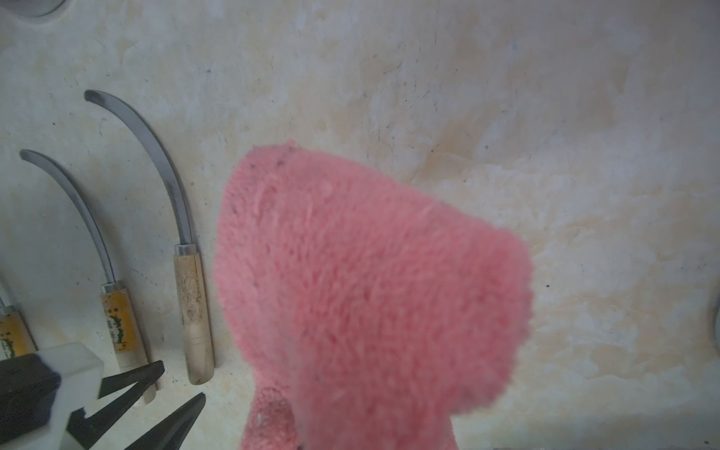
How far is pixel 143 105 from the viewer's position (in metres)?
0.223

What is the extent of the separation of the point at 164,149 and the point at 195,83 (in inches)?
2.47

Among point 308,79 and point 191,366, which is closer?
point 308,79

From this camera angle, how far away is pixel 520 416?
216mm

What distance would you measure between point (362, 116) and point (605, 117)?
0.155 meters

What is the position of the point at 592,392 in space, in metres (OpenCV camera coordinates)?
(0.187, 0.112, 0.198)

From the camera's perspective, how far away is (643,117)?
6.06 inches

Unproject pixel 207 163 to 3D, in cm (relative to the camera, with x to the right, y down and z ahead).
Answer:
(-13.1, -6.2, 22.3)

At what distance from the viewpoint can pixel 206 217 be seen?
0.236 meters

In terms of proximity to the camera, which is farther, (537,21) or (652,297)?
(652,297)

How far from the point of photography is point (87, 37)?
220mm

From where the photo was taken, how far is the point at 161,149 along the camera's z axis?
22.7 centimetres

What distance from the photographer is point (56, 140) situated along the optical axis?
0.250m

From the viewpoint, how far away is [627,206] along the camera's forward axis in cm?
16.6

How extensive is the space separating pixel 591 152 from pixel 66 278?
1.675ft

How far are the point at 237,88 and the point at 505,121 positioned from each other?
203 mm

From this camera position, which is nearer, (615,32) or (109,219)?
(615,32)

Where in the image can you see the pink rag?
(369, 291)
